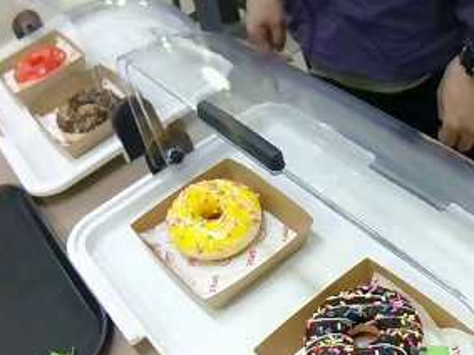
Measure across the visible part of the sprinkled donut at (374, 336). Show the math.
Actual size: about 9.3 cm
Edges: (305, 354), (421, 325)
Size in the image = sqrt((421 - 305)^2 + (354 - 325)^2) = 120 px
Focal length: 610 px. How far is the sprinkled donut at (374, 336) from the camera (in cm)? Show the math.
Distance from the camera = focal length * actual size / size in the image = 610 * 9.3 / 120 = 47.3 cm
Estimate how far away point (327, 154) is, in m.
0.456
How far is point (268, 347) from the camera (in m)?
0.480
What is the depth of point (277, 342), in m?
0.483
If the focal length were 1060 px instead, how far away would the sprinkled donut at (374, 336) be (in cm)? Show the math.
Distance from the camera = focal length * actual size / size in the image = 1060 * 9.3 / 120 = 82.2 cm
